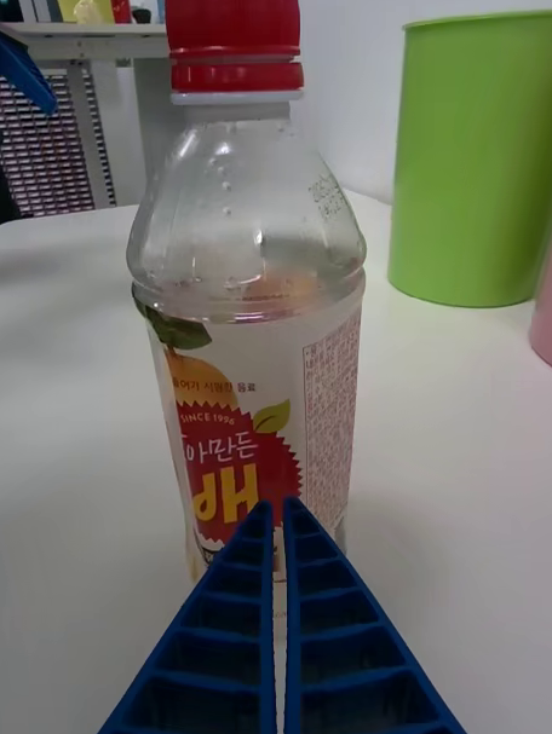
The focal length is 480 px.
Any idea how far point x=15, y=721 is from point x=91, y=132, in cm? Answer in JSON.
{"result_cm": 236.2}
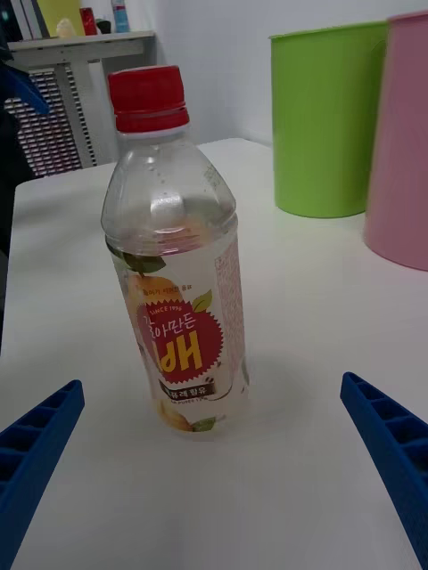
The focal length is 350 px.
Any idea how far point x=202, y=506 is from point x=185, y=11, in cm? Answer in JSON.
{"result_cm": 133.0}
